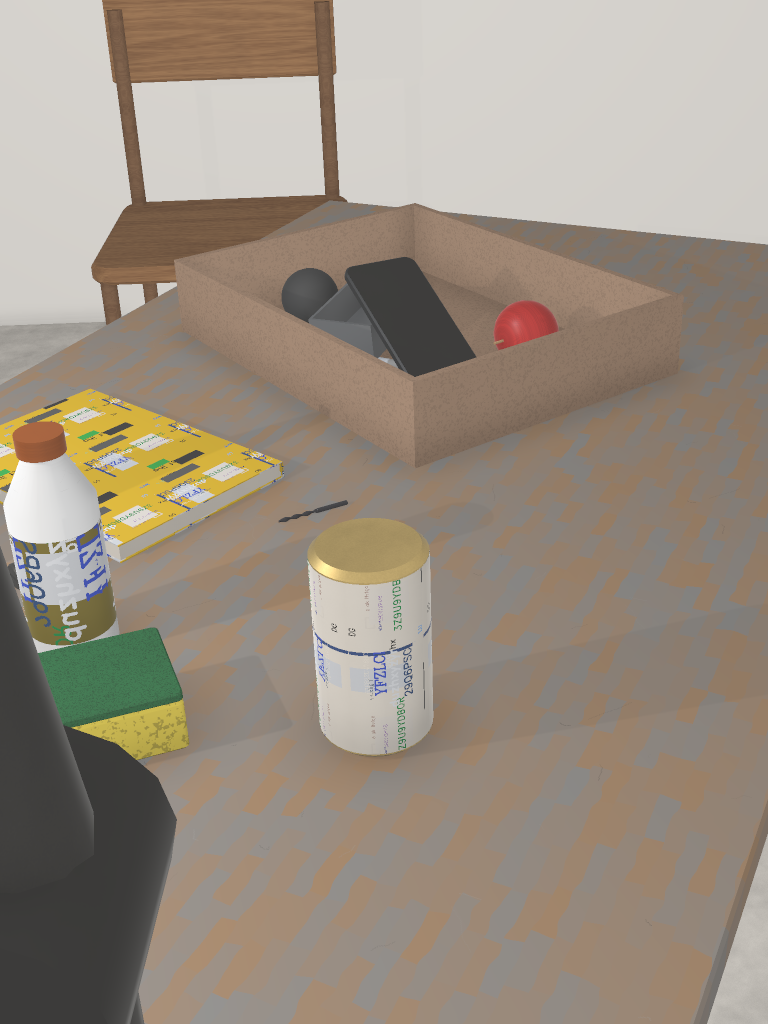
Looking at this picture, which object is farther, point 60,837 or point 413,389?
point 413,389

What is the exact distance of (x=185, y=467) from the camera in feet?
3.356

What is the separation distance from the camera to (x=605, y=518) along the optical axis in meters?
0.957

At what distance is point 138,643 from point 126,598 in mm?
124

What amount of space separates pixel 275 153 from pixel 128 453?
2.198 metres

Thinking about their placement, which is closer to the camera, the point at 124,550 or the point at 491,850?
the point at 491,850

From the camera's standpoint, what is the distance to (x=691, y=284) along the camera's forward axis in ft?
4.577

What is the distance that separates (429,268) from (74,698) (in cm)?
84.4

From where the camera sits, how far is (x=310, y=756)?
732 millimetres

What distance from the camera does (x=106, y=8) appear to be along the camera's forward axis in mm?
2369

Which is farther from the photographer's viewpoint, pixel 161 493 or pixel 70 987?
pixel 161 493

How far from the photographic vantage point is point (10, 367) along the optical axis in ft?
9.987

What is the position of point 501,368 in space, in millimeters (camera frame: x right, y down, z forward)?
(96, -117, 1053)

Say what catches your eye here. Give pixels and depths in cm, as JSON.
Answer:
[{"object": "book", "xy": [145, 468], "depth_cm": 102.4}, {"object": "can", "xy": [372, 635], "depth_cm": 68.5}]

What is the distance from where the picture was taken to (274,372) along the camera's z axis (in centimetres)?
118.9

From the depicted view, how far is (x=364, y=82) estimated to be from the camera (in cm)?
301.6

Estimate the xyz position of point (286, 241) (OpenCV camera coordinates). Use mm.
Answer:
(-102, -282, 1352)

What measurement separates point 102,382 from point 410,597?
2.048ft
